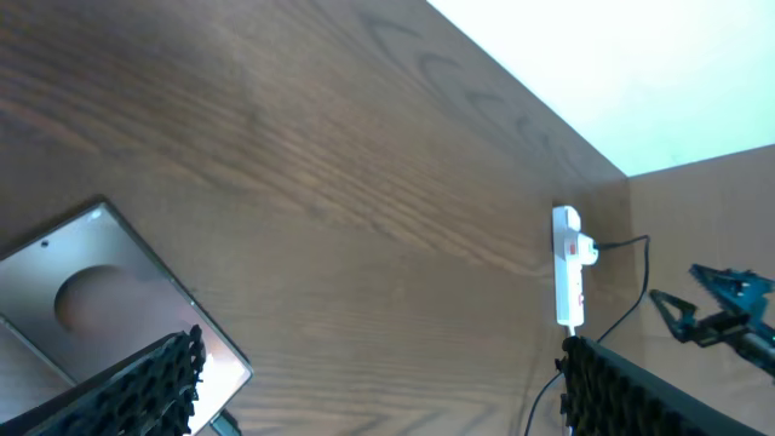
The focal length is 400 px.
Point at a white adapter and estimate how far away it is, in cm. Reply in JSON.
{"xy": [574, 248], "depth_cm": 65.8}
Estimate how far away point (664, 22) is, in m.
0.567
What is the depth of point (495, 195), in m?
0.595
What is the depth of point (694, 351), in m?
0.871
